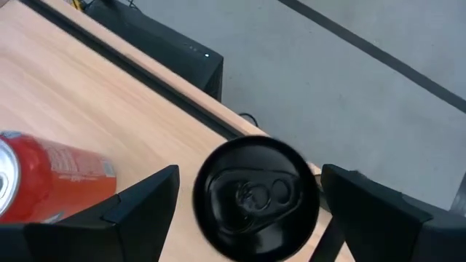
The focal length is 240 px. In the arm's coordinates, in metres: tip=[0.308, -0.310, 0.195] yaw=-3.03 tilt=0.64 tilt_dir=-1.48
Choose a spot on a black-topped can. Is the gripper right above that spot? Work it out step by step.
Black-topped can: pixel (255, 196)
Spot straight below the gripper: (252, 173)
Gap right in the image ≈ 0.001 m
Gap up in the image ≈ -0.010 m
Image right, in the arm's axes = (cos(yaw), sin(yaw)) = (cos(-3.03), sin(-3.03)) = (-0.994, -0.111)
Image up, in the arm's axes = (-sin(yaw), cos(yaw)) = (0.111, -0.994)
Move = gap right × image right + gap up × image up = 0.001 × (-0.994, -0.111) + (-0.010) × (0.111, -0.994) = (-0.002, 0.010) m
Goal = tip + move = (0.308, -0.310) + (-0.002, 0.010) = (0.306, -0.300) m
Distance to move = √((-0.002)² + 0.010²) = 0.010 m
Lined up (within 0.02 m)? 0.010 < 0.02, so yes
